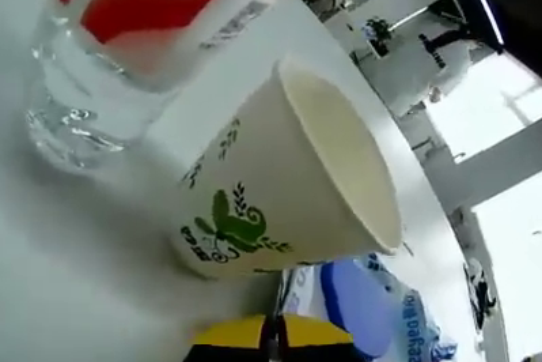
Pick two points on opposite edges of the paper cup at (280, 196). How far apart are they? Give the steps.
True span ≈ 5.7 cm
Edges: (262, 84), (292, 265)
Apparent span = √((292 - 262)² + (265 - 84)²) = 183 px
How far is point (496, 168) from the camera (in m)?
2.34
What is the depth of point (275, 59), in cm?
29.7
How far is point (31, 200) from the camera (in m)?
0.08
